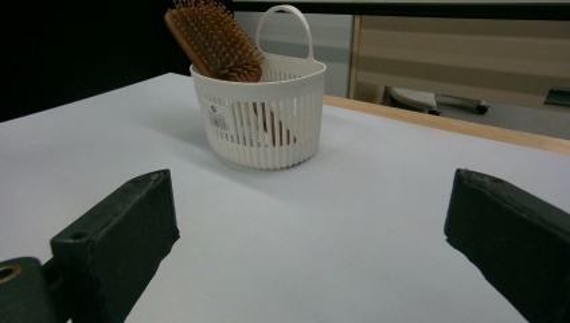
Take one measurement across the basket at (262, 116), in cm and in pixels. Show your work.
True size ≈ 13.6 cm
Opposite edges: (201, 106), (323, 76)
Apparent size = sqrt((323 - 201)^2 + (106 - 76)^2) = 126 px
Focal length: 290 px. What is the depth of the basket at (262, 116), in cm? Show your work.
Depth = focal length * true size / apparent size = 290 * 13.6 / 126 = 31.3 cm
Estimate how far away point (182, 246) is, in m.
0.238
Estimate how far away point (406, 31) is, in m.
1.285
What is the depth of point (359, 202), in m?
0.277
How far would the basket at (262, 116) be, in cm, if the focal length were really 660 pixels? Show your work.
Depth = focal length * true size / apparent size = 660 * 13.6 / 126 = 71.2 cm
